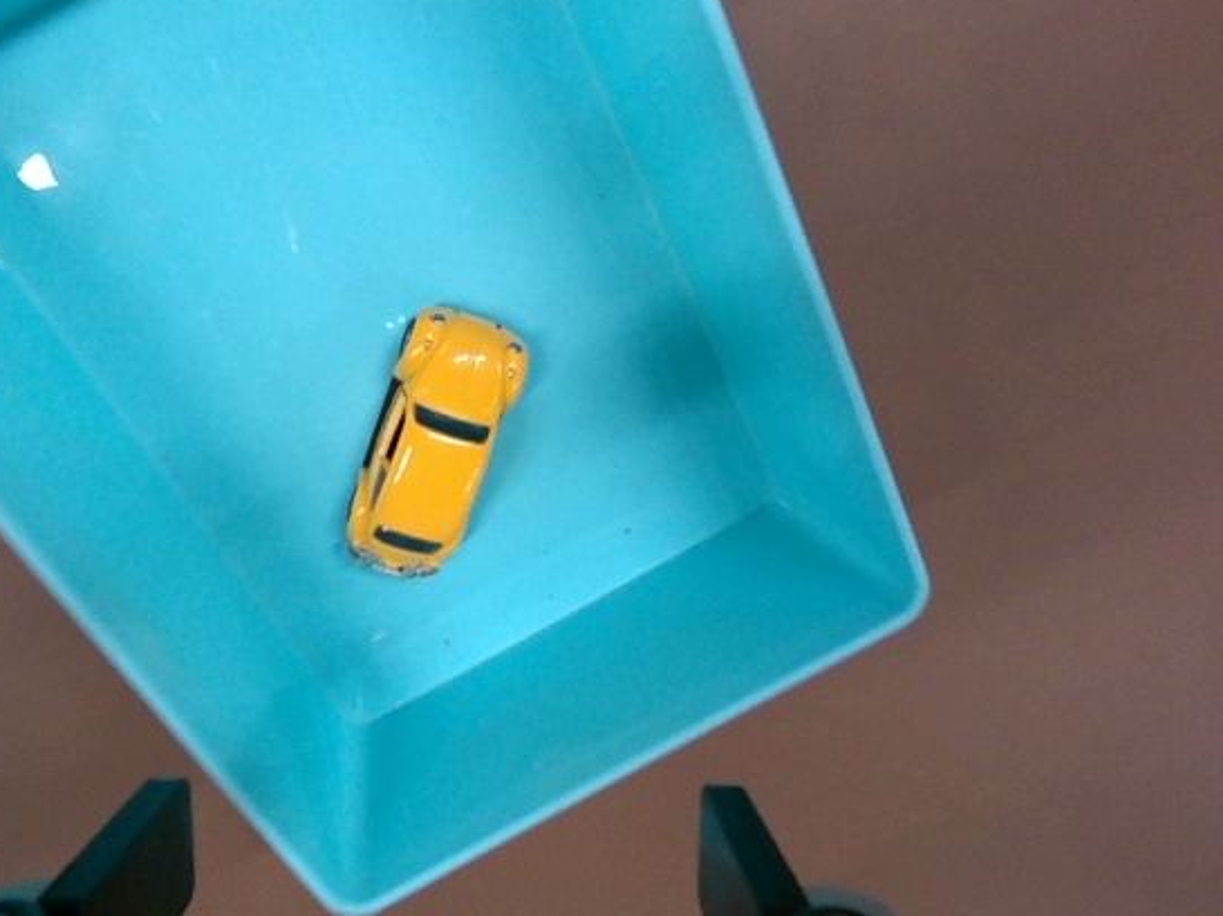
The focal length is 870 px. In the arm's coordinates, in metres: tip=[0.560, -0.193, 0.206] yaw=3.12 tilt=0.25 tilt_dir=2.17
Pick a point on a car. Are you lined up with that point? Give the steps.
Car: pixel (433, 440)
Going straight down, the gripper lands at: (409, 504)
Gap right in the picture ≈ 0.010 m
Gap up in the picture ≈ 0.024 m
Picture right, in the arm's axes = (cos(yaw), sin(yaw)) = (cos(3.12), sin(3.12)) = (-1.000, 0.022)
Picture up, in the arm's axes = (-sin(yaw), cos(yaw)) = (-0.022, -1.000)
Move = gap right × picture right + gap up × picture up = 0.010 × (-1.000, 0.022) + 0.024 × (-0.022, -1.000) = (-0.011, -0.024) m
New position = tip + move = (0.560, -0.193) + (-0.011, -0.024) = (0.549, -0.217) m
Length of the move = √((-0.011)² + (-0.024)²) = 0.026 m
Lined up (within 0.02 m)? 0.026 ≥ 0.02, so no
